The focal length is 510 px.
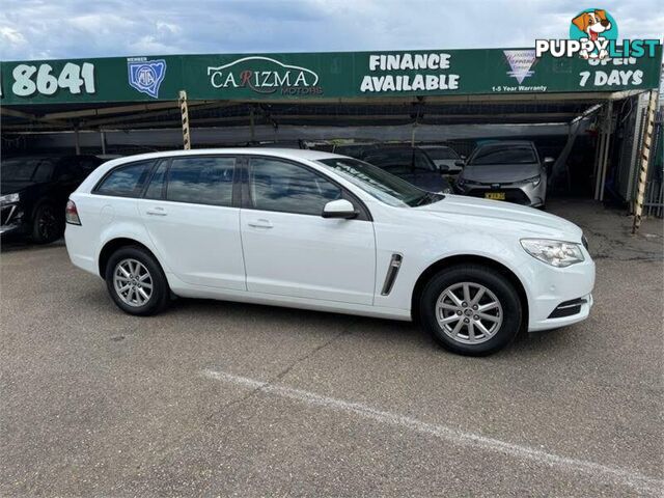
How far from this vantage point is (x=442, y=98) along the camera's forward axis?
1020 cm

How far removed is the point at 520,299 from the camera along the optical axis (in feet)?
12.7

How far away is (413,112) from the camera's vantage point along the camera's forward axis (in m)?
13.5

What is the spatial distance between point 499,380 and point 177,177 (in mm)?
3366

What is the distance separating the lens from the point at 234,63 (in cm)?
827

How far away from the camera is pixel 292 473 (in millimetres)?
2670

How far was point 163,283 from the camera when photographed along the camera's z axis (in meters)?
4.95

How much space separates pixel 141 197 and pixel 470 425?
11.9 ft

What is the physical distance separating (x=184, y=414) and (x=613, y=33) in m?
8.04

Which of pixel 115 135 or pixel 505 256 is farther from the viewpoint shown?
pixel 115 135

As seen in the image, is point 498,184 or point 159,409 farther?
point 498,184

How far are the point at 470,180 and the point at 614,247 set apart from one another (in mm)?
2884

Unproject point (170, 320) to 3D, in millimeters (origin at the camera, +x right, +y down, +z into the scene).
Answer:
(-1571, 692, 5000)

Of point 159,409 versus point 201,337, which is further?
point 201,337

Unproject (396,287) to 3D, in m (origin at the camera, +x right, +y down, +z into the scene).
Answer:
(0.52, 0.31, 4.09)

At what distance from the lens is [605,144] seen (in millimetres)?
12453

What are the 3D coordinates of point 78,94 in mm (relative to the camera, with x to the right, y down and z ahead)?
(-4258, -2586, 8617)

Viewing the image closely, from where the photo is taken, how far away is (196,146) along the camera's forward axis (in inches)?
739

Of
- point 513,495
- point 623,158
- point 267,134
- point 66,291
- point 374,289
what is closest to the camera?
point 513,495

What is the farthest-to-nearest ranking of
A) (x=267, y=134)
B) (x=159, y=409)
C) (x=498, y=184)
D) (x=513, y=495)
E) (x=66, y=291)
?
1. (x=267, y=134)
2. (x=498, y=184)
3. (x=66, y=291)
4. (x=159, y=409)
5. (x=513, y=495)

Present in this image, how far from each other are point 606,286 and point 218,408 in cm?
466

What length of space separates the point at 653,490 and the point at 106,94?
8906mm

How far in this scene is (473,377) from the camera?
144 inches
